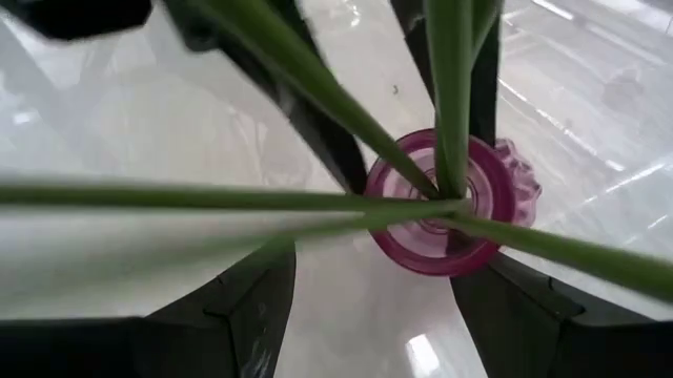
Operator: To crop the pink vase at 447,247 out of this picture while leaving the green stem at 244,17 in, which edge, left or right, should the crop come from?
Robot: right
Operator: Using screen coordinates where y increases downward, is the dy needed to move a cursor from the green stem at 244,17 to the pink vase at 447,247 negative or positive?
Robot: positive
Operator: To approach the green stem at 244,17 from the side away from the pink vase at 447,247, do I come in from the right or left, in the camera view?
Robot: left
